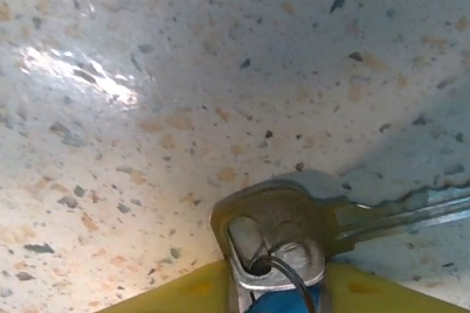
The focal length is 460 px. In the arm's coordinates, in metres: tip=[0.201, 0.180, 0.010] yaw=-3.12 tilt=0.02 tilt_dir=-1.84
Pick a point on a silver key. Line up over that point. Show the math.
Silver key: at (365, 213)
Where the gripper would land: (279, 287)
Error right in the image ≈ 0.016 m
Error up in the image ≈ 0.018 m
Image right, in the arm's axes = (cos(yaw), sin(yaw)) = (cos(-3.12), sin(-3.12)) = (-1.000, -0.022)
Image up, in the arm's axes = (-sin(yaw), cos(yaw)) = (0.022, -1.000)
Move = error right × image right + error up × image up = 0.016 × (-1.000, -0.022) + 0.018 × (0.022, -1.000) = (-0.016, -0.018) m
Goal = tip + move = (0.201, 0.180) + (-0.016, -0.018) = (0.185, 0.162) m
Length of the move = √((-0.016)² + (-0.018)²) = 0.024 m
Lined up before moving (within 0.02 m)? 0.024 ≥ 0.02, so no
